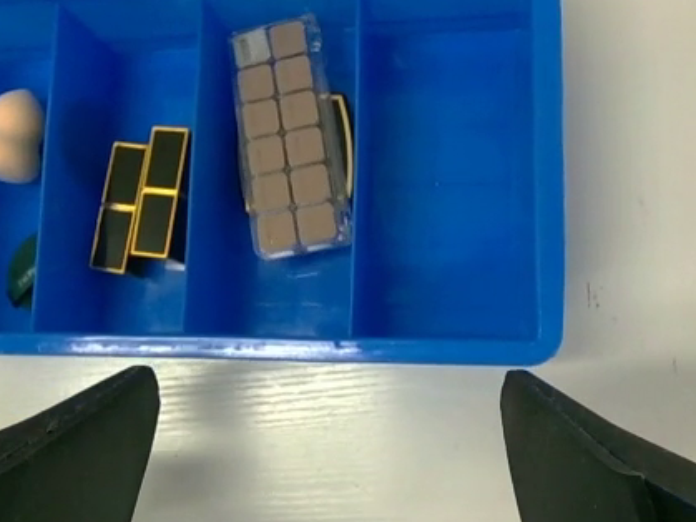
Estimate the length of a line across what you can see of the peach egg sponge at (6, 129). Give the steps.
True size ≈ 5.2 cm
Opposite edges: (1, 180), (10, 91)
Size in the image = √((10 − 1)² + (180 − 91)²) = 89 px
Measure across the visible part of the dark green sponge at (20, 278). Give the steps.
True size ≈ 4.0 cm
Opposite edges: (19, 306), (23, 239)
Size in the image = √((23 − 19)² + (306 − 239)²) = 67 px
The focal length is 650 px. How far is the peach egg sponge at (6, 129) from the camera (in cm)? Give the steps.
Distance = focal length × true size ÷ size in the image = 650 × 5.2 ÷ 89 = 38.0 cm
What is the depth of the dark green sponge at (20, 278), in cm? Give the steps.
Distance = focal length × true size ÷ size in the image = 650 × 4.0 ÷ 67 = 38.8 cm
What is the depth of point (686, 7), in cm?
35.2
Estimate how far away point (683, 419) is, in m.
0.330
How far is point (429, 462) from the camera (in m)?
0.348
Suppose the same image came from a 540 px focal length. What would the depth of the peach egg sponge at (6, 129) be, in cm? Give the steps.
Distance = focal length × true size ÷ size in the image = 540 × 5.2 ÷ 89 = 31.6 cm
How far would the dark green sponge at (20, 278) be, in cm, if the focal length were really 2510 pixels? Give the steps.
Distance = focal length × true size ÷ size in the image = 2510 × 4.0 ÷ 67 = 149.9 cm
